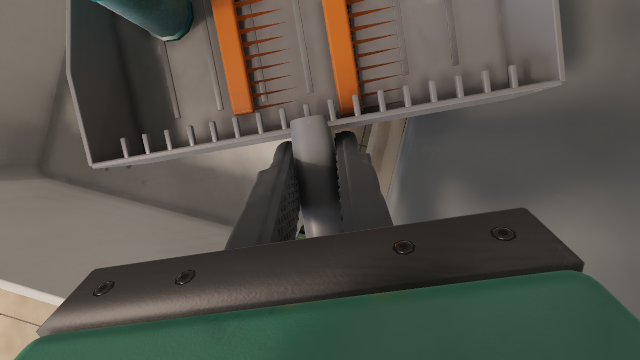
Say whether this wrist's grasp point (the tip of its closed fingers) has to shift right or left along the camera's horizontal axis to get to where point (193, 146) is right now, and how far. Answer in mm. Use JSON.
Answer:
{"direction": "left", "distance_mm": 66}

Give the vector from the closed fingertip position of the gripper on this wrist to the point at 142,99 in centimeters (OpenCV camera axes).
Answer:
(-11.8, -3.9, 2.3)

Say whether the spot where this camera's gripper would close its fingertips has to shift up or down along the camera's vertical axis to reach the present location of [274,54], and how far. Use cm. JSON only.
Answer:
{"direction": "up", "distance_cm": 6.5}

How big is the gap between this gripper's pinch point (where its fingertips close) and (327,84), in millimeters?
48

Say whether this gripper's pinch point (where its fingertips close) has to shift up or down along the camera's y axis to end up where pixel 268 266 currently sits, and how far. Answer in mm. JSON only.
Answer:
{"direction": "down", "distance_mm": 34}

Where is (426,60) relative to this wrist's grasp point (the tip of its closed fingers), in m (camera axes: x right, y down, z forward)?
(0.066, -0.059, 0.006)

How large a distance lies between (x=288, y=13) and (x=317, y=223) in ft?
0.435

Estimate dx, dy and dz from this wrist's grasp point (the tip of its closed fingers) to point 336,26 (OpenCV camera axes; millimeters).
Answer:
(11, -77, 2)

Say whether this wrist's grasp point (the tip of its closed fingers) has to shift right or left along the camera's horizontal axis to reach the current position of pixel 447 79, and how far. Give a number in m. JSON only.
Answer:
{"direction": "right", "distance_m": 0.079}

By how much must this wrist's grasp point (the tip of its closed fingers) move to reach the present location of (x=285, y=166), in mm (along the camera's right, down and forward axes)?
(-16, 8, -36)

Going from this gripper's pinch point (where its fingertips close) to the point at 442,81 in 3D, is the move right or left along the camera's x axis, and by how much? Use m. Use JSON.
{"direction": "right", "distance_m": 0.076}

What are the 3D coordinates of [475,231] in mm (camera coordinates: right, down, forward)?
(34, 11, 68)

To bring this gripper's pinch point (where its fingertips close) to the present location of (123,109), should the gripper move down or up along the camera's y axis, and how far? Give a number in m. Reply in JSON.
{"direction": "up", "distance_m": 0.030}

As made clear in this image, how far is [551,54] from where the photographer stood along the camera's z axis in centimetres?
14.9

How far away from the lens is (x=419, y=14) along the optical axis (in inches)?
7.43

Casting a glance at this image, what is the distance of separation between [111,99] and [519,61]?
240 millimetres

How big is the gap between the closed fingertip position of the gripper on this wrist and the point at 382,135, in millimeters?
323

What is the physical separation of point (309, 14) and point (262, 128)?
0.284ft

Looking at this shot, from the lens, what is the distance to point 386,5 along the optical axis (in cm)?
19.0

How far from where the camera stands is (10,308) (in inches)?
48.10
